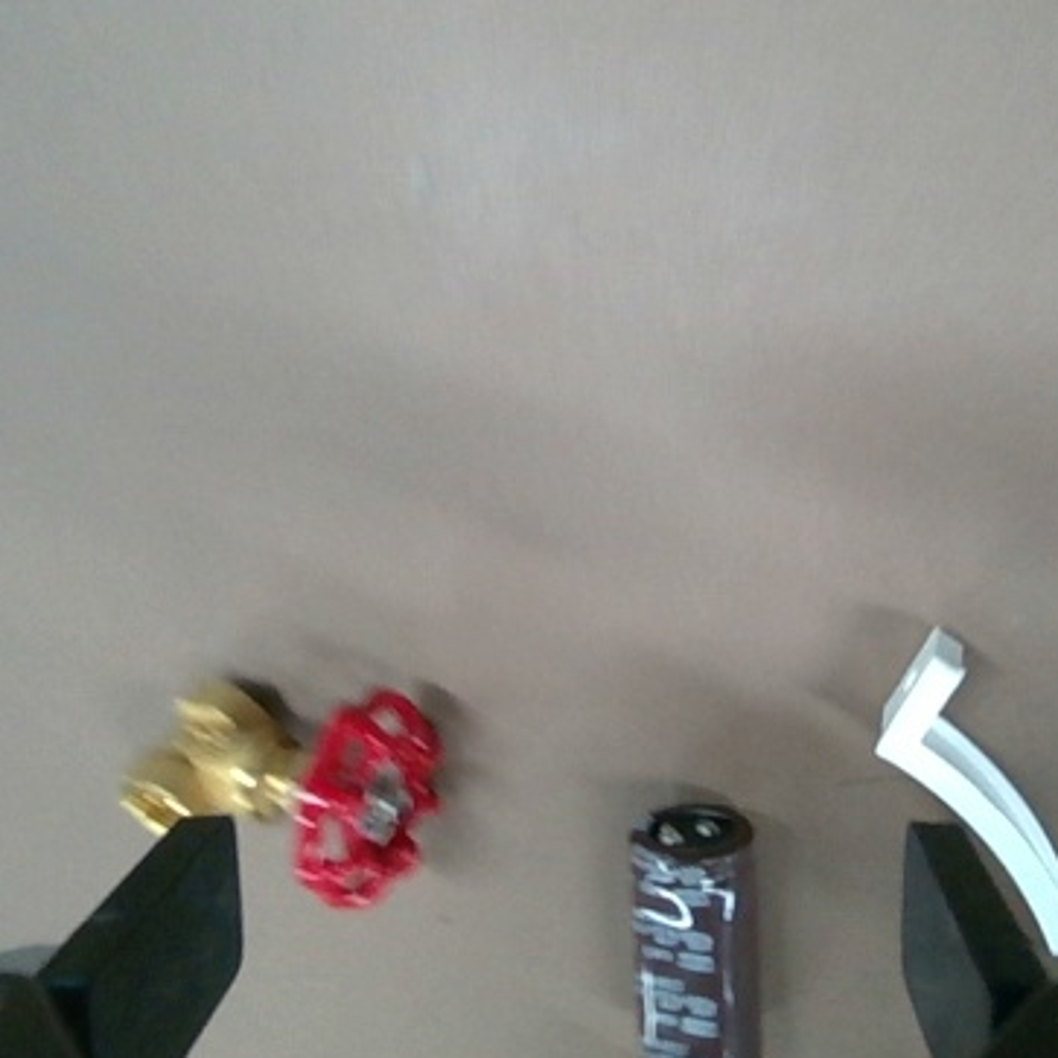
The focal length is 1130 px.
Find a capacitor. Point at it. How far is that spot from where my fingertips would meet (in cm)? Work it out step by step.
Where the fingertips would meet: at (571, 882), depth ~ 16.4 cm
Capacitor: at (692, 948), depth ~ 25.9 cm
Forward = object depth - fingertip depth = 25.9 - 16.4 = 9.5 cm
Right of the fingertips ~ 2.2 cm
Down from the fingertips ~ 5.1 cm
Total distance = sqrt(forward**2 + right**2 + down**2) = sqrt(9.5**2 + 2.2**2 + 5.1**2) = 11.0 cm
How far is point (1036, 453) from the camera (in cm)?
25.4
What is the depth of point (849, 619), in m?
0.268
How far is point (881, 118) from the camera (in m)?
0.252
